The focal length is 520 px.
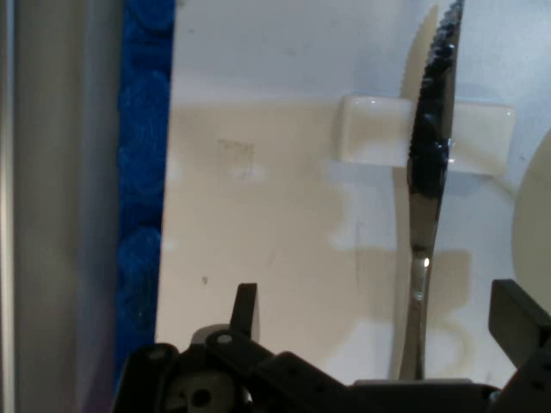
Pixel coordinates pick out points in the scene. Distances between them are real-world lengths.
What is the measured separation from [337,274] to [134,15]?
1.122ft

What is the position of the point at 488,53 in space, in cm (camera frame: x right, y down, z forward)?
(9.8, -7.0, 24.2)

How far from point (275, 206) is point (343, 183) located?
3.7 centimetres

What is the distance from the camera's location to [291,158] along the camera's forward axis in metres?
0.27

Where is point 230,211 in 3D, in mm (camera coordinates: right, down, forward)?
(-25, 3, 279)

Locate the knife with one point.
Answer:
(428, 172)

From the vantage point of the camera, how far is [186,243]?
0.29 metres

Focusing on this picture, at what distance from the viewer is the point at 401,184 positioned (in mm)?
259

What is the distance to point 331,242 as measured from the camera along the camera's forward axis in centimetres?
27.2

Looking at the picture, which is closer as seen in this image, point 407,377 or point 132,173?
point 407,377

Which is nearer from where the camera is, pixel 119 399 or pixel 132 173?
pixel 119 399

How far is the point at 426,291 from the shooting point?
0.26 meters

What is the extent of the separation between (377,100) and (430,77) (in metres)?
0.03

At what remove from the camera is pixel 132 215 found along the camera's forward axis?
1.774 ft

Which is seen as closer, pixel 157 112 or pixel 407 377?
pixel 407 377

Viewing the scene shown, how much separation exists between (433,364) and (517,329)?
13.8cm

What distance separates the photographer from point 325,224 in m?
0.27

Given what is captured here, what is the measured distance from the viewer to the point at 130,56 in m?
0.50
